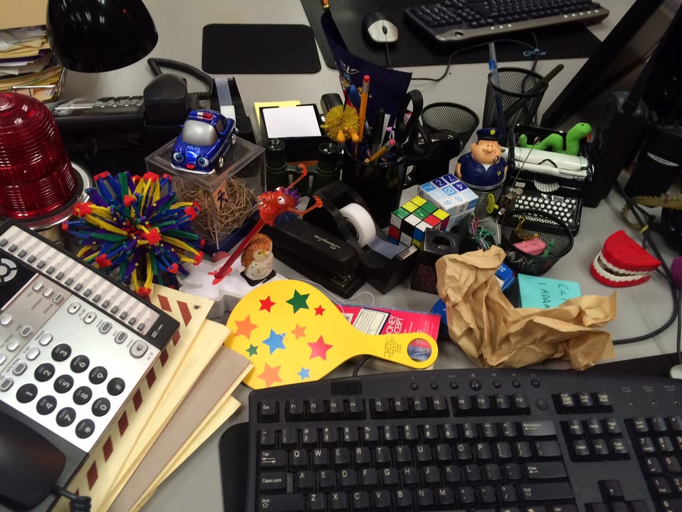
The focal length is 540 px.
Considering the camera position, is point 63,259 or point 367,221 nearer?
point 63,259

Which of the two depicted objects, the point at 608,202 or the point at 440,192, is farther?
the point at 608,202

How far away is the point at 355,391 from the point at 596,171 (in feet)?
1.62

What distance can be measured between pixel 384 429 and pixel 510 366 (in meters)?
0.16

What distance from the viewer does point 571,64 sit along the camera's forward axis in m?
1.04

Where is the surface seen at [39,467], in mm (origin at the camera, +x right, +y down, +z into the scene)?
(-220, 154, 391)

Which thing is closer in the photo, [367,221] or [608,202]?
[367,221]

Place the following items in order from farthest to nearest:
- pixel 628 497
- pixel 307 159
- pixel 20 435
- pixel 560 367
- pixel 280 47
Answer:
pixel 280 47, pixel 307 159, pixel 560 367, pixel 628 497, pixel 20 435

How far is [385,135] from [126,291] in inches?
13.5

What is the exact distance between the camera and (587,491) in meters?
0.47

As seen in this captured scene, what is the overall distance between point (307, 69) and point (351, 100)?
0.33 m

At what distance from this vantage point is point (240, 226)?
0.64 meters

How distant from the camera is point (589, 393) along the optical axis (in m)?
0.53

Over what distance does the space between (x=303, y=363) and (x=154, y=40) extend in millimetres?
377

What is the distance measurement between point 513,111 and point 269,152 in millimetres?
391

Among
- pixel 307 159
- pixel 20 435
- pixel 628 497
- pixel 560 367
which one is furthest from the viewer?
pixel 307 159

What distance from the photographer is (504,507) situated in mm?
456

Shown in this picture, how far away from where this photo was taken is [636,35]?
0.80 metres

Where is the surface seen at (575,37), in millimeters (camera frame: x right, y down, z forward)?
(485, -452, 1111)

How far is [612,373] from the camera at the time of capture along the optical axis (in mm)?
548

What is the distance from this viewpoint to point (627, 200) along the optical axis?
783 millimetres

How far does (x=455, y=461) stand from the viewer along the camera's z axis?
0.48 meters

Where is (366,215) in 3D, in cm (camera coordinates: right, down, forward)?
(3, -5, 62)
